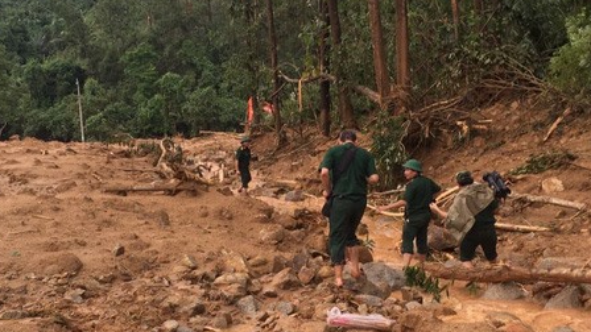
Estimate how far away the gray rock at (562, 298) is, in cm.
530.5
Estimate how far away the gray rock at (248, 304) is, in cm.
571.1
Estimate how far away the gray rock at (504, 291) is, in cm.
571.5
